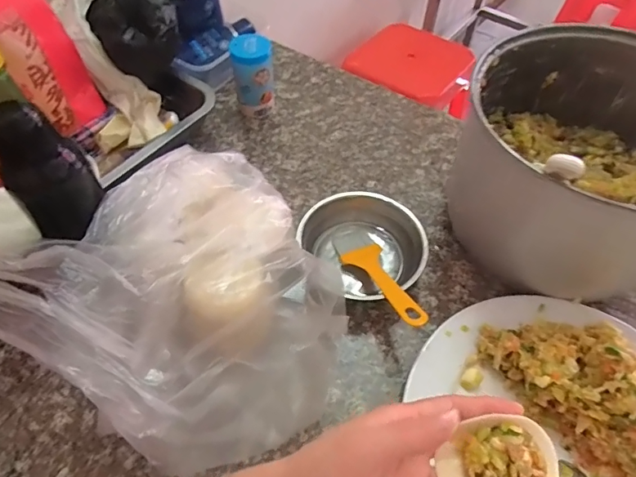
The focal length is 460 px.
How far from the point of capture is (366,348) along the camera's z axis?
40.7 centimetres

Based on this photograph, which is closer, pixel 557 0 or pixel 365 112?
pixel 365 112

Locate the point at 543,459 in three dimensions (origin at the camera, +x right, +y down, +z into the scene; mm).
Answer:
(130, 127, 262)

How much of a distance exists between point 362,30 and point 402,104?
74.6 centimetres

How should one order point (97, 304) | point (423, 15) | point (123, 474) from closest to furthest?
point (97, 304) < point (123, 474) < point (423, 15)

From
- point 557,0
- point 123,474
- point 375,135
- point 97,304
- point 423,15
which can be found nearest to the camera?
point 97,304

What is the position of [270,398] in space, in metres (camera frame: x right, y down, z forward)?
(-0.038, 0.130, 0.370)

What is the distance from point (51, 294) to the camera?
30.0 cm

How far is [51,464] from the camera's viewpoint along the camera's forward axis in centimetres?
34.8

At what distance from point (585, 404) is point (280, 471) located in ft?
0.728

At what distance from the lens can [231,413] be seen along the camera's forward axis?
33.2 cm

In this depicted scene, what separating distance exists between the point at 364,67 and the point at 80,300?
100.0 cm

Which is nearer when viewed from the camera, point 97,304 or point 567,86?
point 97,304

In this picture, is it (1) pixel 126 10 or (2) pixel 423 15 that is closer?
(1) pixel 126 10

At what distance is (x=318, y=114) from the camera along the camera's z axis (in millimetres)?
590

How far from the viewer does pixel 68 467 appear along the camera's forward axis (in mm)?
347

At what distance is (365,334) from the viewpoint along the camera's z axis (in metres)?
0.415

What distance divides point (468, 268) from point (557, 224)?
0.110m

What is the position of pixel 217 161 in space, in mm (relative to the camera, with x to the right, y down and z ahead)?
(-86, -67, 393)

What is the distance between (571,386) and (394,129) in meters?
0.360

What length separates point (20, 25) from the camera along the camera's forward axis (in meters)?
0.397

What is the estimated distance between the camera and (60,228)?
1.179 ft

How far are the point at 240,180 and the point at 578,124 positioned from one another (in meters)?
0.372
